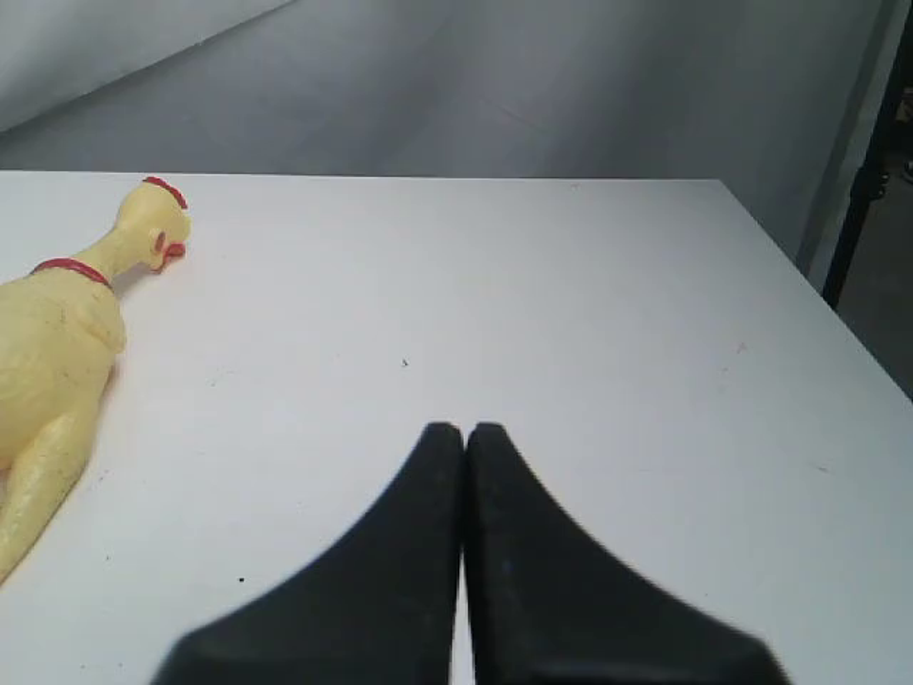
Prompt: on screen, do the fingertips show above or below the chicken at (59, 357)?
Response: below

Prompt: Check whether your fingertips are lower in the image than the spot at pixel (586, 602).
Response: no

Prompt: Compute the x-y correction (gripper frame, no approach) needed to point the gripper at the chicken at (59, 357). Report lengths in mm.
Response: 195 left, 70 down

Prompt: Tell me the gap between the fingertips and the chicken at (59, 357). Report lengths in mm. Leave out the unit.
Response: 306

